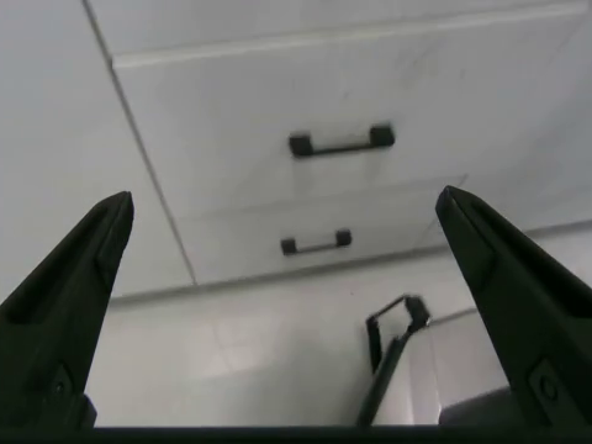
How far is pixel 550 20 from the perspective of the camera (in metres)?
0.327

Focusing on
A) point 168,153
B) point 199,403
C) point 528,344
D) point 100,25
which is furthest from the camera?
point 199,403

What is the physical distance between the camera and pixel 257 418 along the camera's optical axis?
62.9cm

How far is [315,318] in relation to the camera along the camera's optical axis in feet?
2.338

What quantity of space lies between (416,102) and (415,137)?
4.5cm

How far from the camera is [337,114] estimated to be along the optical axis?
0.346 metres

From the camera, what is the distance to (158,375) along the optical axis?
64.5 cm

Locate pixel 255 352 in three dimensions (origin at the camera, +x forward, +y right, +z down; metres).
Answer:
(0.677, -0.069, 0.220)

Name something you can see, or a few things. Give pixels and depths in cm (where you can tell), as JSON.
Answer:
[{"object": "shiny floor", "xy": [274, 333], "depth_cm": 69.5}, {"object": "bottom drawer handle", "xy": [316, 242]}]

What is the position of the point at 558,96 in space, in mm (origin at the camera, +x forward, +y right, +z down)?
(403, 247, -118)

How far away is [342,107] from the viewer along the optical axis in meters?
0.341

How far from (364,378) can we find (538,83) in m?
0.493

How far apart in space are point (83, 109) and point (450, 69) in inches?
11.32

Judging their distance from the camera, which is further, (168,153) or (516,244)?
(168,153)

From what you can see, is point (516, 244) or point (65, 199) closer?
point (516, 244)

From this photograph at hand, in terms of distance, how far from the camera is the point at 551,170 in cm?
51.6

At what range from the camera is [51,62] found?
0.245m

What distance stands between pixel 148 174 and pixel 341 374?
0.483 metres
